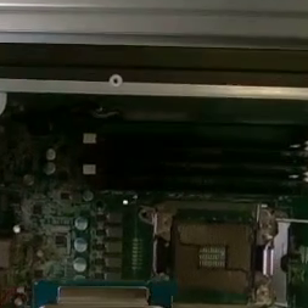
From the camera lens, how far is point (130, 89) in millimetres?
188

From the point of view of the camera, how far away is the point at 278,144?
350 mm

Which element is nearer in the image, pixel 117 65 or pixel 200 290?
pixel 117 65

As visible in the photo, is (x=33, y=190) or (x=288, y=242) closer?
(x=33, y=190)

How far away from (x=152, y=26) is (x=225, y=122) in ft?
0.292

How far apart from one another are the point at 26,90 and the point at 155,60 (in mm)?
50

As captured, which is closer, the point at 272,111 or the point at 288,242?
the point at 272,111

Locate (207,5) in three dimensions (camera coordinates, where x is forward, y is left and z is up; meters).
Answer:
(0.371, -0.037, 0.107)

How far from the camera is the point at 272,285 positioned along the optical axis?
343mm

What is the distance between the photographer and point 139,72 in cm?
18.8

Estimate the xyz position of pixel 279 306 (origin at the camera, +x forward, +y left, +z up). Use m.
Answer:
(0.345, -0.086, -0.106)

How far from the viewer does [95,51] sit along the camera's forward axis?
7.31 inches

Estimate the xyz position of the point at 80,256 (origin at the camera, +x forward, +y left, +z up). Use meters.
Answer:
(0.326, 0.050, -0.071)

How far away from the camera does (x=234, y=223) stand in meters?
0.341

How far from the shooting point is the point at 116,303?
0.143 meters

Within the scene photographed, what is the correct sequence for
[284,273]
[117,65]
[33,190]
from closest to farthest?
[117,65]
[33,190]
[284,273]

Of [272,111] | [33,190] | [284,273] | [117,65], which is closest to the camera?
[117,65]

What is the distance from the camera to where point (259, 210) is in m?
0.345

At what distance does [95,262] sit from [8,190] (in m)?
0.079

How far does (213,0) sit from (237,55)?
19.5 centimetres

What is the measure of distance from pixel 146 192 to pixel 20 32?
14.8 cm

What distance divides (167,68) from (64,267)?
18.6 cm

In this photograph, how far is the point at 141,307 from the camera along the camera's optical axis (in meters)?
0.143
